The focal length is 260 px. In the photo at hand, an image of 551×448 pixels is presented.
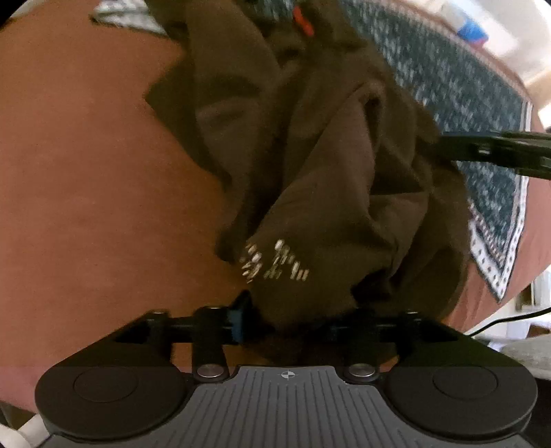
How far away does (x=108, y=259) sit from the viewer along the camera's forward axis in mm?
187

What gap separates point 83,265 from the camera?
7.05 inches

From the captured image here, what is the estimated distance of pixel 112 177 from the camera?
0.193 metres

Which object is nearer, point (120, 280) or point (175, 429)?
point (175, 429)

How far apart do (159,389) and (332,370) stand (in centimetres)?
4.6

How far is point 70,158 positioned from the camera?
18.1cm

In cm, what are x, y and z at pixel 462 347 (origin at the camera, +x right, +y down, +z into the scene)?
(5.6, 3.6, 6.0)

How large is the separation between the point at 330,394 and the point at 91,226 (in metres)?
0.232

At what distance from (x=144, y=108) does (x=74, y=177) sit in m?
0.097

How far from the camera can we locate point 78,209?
0.181 metres

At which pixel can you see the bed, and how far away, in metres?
[86,172], 0.185 metres

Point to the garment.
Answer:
(326, 165)

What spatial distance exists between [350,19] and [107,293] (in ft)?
1.556

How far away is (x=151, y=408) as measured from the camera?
43mm

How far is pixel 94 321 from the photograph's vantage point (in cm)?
17.5

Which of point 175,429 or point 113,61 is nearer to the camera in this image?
point 175,429

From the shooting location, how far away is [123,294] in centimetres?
18.7

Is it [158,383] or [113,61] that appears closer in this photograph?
[158,383]

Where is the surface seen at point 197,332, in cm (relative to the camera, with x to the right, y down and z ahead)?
(-3.0, 3.4, 8.0)
